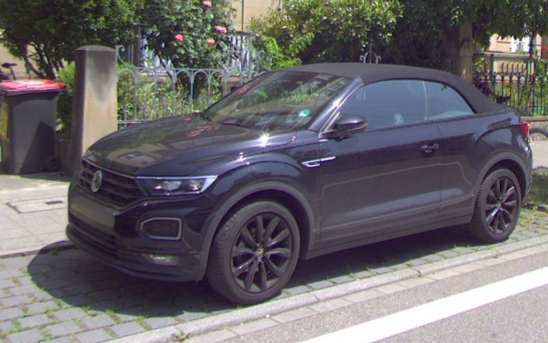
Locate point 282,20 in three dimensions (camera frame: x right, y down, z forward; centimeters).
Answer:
(14, -235, 1091)

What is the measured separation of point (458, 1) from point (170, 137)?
7.90 meters

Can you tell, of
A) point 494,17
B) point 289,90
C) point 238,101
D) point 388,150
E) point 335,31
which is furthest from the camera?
point 494,17

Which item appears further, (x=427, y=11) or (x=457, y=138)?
(x=427, y=11)

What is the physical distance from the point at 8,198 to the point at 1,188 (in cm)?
49

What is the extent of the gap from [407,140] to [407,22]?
6435 mm

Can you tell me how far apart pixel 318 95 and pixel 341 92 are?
0.59 ft

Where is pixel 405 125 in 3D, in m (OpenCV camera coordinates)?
(1.04, -0.34, 5.29)

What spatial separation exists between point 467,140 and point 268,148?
205 centimetres

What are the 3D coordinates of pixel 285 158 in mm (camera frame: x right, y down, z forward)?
(81, -86, 4548)

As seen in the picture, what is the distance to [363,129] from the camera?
4.92m

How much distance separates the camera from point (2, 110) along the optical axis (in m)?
8.54

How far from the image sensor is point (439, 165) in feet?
17.8

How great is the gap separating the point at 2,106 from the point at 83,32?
6.34ft

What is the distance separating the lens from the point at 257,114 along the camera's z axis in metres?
5.30

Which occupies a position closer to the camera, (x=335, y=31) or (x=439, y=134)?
(x=439, y=134)

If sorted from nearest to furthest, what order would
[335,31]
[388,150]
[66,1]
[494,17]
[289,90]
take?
[388,150]
[289,90]
[66,1]
[335,31]
[494,17]

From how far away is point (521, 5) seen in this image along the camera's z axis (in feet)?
37.9

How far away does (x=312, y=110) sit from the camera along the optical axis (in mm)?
4999

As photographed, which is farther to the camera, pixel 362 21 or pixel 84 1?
pixel 362 21

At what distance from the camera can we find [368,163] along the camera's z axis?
16.5 ft

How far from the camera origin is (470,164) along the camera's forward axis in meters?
5.70

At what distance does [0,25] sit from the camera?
10.2 meters
